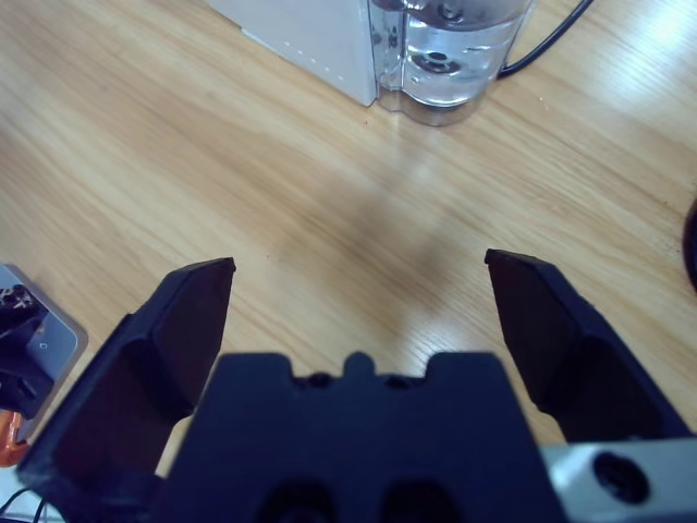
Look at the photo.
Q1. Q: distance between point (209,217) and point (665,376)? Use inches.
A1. 13.3in

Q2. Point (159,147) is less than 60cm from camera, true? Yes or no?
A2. Yes

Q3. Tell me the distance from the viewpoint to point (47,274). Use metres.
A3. 0.263m

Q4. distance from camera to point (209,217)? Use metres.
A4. 0.250m

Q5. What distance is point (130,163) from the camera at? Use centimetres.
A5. 26.1cm

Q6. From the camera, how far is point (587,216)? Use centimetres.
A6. 22.1cm

